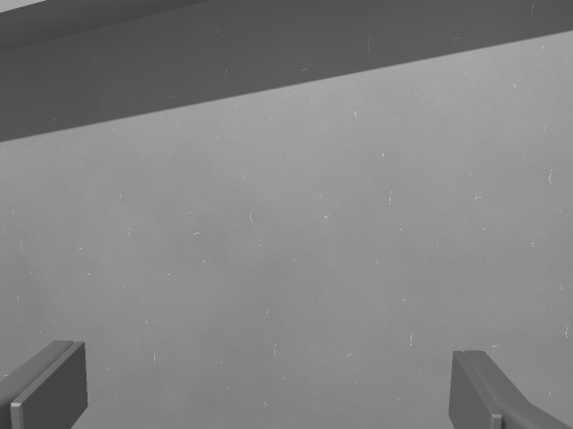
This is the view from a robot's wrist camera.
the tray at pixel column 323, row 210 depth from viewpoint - 0.20 metres
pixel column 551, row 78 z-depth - 0.18 metres
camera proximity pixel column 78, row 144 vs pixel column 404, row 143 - pixel column 404, row 143
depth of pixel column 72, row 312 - 0.24 metres
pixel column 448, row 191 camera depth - 0.19 metres
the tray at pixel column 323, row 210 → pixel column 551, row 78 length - 0.09 metres
